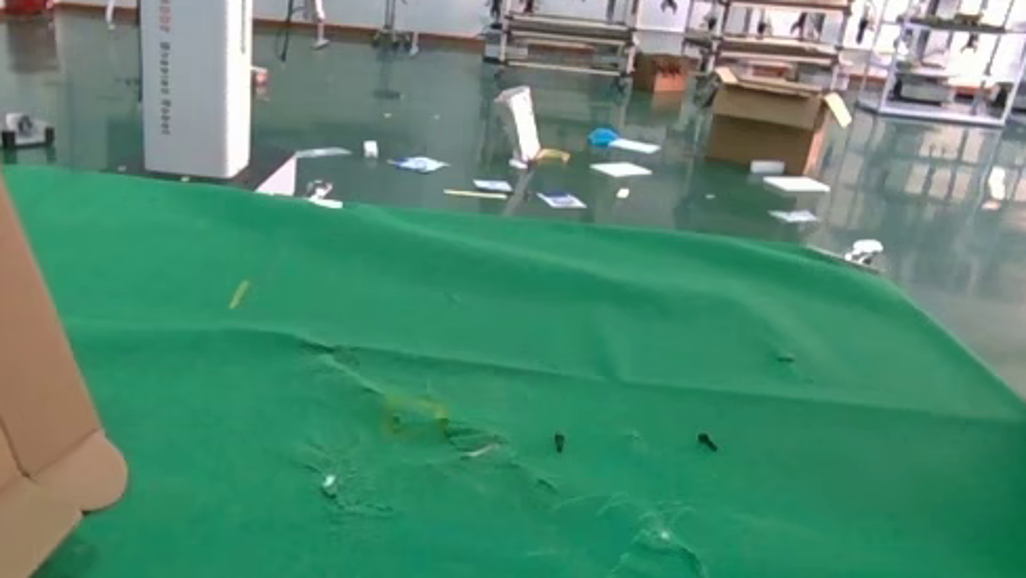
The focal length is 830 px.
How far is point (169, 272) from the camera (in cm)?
64.8
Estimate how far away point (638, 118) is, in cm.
498.3
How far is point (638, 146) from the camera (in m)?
4.34
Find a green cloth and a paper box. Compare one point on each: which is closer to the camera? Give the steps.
Green cloth: pixel (339, 396), depth ≈ 49.2 cm
Paper box: pixel (764, 118), depth ≈ 395.3 cm
Comparison: 49.2 < 395.3
Answer: green cloth
